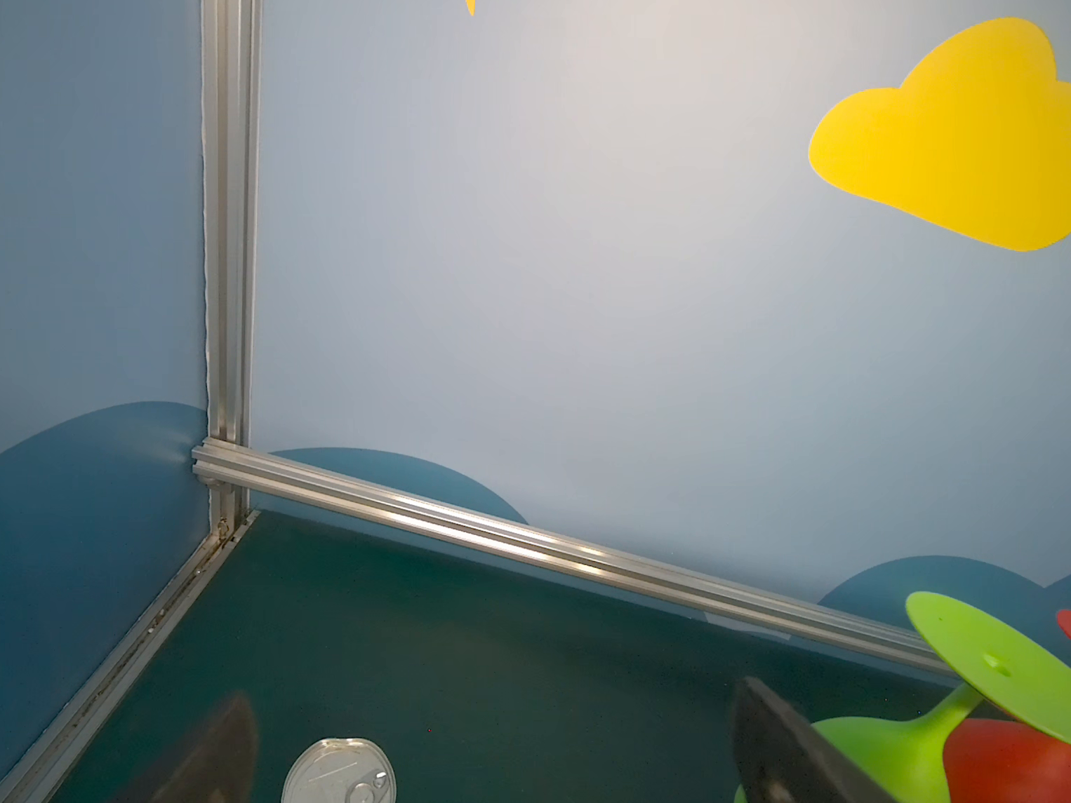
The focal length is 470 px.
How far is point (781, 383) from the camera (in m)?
0.488
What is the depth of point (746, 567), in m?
0.600
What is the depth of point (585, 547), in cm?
55.8
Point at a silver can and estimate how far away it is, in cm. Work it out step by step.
Pixel: (340, 775)
Endpoints: (288, 774), (392, 774)
Apparent span = 392 − 288 = 104 px
Physical span ≈ 6.8 cm
Distance = focal length × physical span ÷ apparent span = 470 × 6.8 ÷ 104 = 30.7 cm
